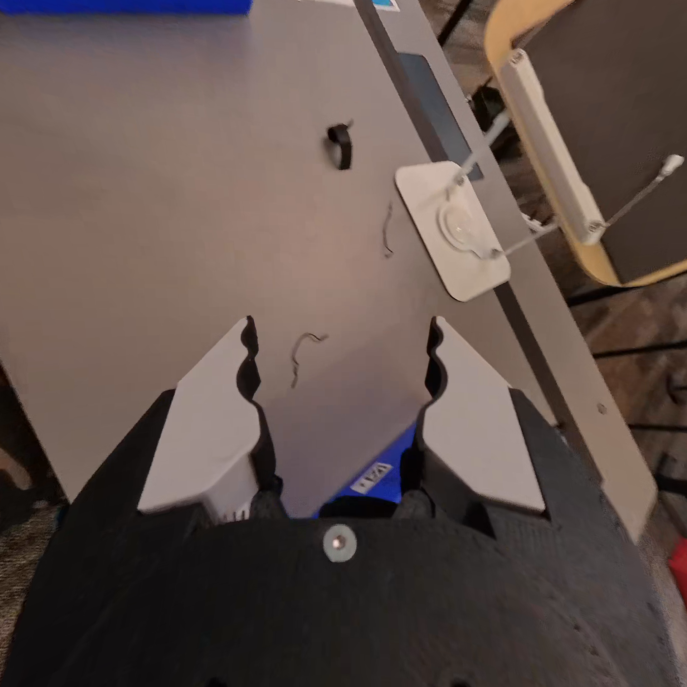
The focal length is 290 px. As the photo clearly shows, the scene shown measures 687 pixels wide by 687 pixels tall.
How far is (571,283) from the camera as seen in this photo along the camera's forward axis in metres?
1.943

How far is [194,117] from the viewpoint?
0.323m

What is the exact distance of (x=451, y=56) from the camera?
1867mm

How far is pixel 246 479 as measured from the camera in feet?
0.222

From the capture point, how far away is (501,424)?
0.076 m

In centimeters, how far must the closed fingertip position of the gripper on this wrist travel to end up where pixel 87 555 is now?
12.3

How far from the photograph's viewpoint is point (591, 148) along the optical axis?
0.971 feet

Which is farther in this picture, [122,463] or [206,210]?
[206,210]

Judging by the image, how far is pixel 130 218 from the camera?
0.275 m

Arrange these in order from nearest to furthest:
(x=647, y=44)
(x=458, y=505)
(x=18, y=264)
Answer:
(x=458, y=505) < (x=18, y=264) < (x=647, y=44)

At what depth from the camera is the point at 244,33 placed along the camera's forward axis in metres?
0.376

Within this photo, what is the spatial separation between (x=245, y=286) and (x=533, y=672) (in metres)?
0.318

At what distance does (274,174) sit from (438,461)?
38.4 centimetres

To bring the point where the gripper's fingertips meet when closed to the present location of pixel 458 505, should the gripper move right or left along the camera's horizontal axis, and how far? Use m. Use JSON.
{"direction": "right", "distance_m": 0.026}

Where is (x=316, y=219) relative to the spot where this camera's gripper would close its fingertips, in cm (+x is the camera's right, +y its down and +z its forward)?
(-3.4, -14.2, 21.3)

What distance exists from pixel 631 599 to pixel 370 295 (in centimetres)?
34.5

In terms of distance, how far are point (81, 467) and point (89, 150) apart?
0.285 metres

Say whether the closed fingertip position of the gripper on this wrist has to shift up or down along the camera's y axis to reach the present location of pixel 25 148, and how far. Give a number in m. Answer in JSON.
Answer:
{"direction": "up", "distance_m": 0.155}

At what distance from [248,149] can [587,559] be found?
1.405 feet

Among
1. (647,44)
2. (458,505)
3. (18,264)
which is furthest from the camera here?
(647,44)

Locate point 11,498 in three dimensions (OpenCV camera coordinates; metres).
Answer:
(-0.283, 0.132, 0.246)

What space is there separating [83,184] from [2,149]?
0.188 feet

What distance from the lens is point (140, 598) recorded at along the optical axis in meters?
0.043

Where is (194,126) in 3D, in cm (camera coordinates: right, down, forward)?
(-16.6, -24.1, 32.1)

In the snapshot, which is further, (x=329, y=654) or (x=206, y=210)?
(x=206, y=210)

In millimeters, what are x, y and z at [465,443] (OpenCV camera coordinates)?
(30, 25, 71)

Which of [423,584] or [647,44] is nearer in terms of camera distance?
[423,584]
